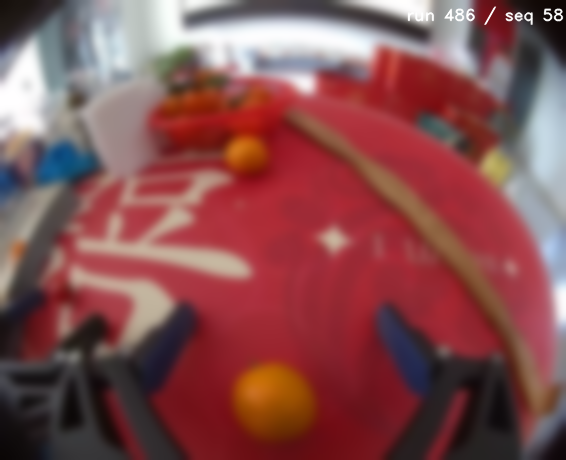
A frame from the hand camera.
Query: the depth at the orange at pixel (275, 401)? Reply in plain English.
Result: Looks like 6.6cm.
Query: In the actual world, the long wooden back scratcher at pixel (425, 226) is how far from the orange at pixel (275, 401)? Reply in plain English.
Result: approx 15.1cm
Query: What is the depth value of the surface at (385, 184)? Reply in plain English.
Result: The depth is 16.8cm.
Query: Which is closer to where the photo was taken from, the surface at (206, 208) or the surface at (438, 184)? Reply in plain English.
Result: It looks like the surface at (206, 208) is nearer.
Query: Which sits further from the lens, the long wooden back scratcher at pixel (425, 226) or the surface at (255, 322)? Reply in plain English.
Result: Looks like the long wooden back scratcher at pixel (425, 226).
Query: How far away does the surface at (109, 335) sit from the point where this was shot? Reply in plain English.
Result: Looks like 9.8cm.
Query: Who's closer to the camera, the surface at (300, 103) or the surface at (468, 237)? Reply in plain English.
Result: The surface at (468, 237) sits closer.
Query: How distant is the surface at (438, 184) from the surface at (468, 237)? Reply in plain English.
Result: It's about 7.2cm.
